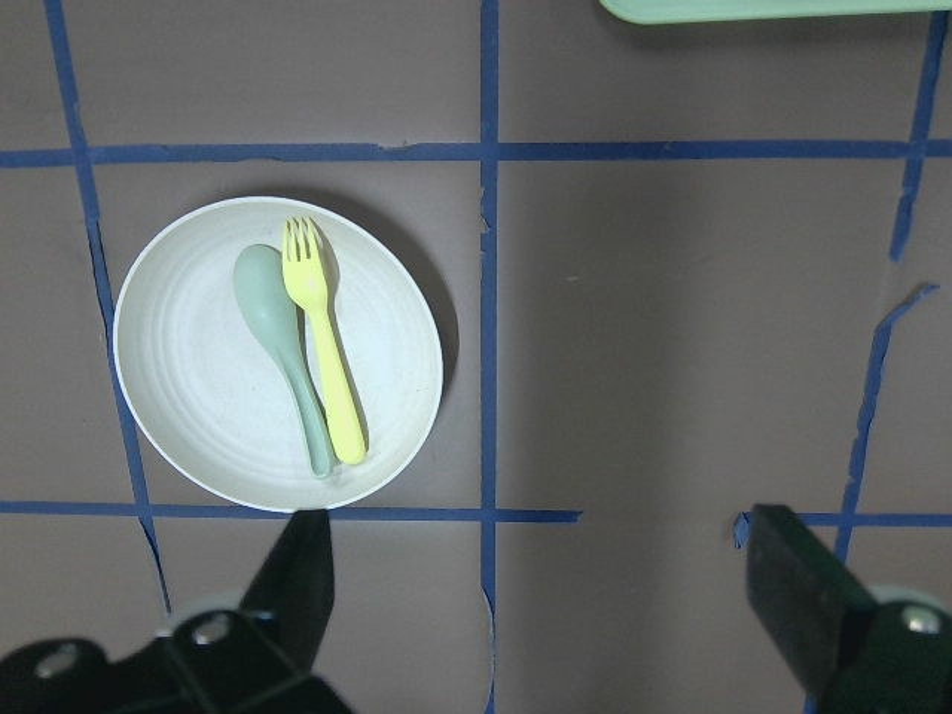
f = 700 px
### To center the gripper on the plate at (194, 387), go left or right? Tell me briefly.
Going by the photo, left.

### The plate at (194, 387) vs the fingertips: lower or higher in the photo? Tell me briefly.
In the photo, the plate at (194, 387) appears higher than the fingertips.

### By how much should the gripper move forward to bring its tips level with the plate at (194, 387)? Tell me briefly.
27.7 centimeters from the fingertips.

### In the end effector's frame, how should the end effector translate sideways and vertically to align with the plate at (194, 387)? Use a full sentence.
Move the gripper 20.5 centimeters to the left and 4.1 centimeters down.

